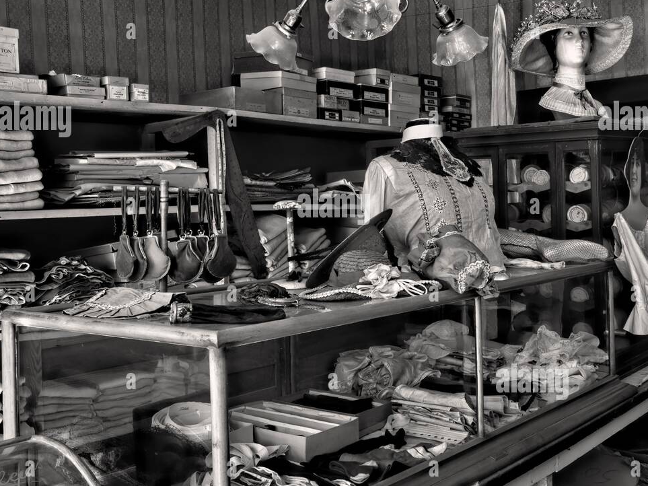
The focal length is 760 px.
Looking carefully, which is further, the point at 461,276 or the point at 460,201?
the point at 460,201

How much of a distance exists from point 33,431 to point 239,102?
2338 millimetres

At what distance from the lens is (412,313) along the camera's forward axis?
7.18 feet

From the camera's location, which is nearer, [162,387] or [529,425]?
[162,387]

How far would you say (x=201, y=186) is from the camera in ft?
12.2

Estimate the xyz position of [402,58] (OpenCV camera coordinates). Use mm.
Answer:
(588, -1392, 5691)

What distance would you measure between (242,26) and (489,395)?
3128 mm

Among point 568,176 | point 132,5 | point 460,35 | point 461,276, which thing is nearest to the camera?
point 461,276

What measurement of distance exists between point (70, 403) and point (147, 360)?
336 millimetres

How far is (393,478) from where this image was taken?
69.1 inches

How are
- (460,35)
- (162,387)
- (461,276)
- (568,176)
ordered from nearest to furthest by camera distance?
(162,387) < (461,276) < (460,35) < (568,176)

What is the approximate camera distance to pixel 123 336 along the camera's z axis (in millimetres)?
1659

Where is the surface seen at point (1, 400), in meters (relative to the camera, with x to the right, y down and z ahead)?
(-1.34, 0.65, 3.18)

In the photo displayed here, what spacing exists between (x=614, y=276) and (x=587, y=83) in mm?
1993

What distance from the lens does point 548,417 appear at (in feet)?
7.89

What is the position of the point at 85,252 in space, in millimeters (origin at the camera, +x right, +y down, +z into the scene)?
(-1106, 45, 3525)

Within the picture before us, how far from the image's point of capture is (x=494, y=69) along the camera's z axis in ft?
15.8

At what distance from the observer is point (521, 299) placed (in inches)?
105

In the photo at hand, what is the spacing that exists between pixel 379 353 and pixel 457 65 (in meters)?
3.52

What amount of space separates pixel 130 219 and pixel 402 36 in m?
3.00

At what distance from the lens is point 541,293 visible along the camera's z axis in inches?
111

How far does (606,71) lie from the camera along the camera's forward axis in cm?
477

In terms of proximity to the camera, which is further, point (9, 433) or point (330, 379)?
point (330, 379)
